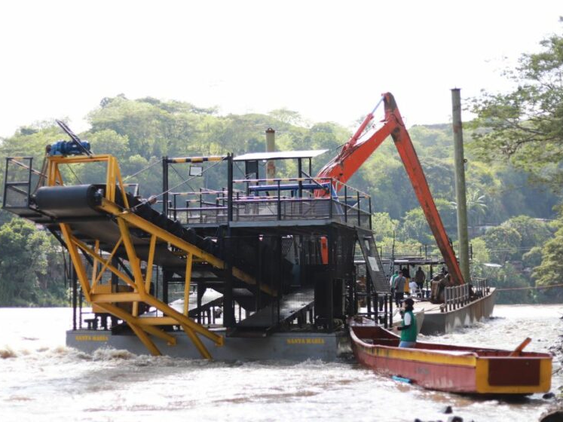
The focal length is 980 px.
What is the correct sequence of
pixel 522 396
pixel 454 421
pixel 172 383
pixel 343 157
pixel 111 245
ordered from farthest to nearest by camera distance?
pixel 343 157
pixel 111 245
pixel 172 383
pixel 522 396
pixel 454 421

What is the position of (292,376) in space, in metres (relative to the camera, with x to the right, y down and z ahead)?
(0.24, 3.71, 21.99)

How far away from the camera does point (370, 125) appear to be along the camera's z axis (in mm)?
41400

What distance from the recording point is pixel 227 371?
23.1 metres

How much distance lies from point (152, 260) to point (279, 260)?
4472 millimetres

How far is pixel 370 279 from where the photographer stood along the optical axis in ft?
93.9

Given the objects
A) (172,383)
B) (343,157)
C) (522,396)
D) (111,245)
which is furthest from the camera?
(343,157)

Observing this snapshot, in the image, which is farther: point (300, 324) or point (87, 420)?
point (300, 324)

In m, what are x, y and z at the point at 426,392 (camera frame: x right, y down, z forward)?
(2.71, 3.41, 18.41)

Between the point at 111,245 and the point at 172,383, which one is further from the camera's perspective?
the point at 111,245

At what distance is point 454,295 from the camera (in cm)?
3964

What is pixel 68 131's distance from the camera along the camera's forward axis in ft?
72.3

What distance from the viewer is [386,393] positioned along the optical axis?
1886 centimetres

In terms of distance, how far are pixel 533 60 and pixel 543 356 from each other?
83.1 feet

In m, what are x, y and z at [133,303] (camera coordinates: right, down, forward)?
(-3.92, 2.44, 25.90)

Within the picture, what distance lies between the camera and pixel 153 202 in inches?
904

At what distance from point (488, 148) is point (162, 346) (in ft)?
66.5

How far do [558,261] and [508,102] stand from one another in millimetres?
23814

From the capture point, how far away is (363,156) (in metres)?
37.9

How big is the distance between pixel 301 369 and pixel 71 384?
5.53m

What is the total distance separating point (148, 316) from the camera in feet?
88.7

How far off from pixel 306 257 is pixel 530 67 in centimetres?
1583

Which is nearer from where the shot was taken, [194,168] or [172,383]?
[172,383]
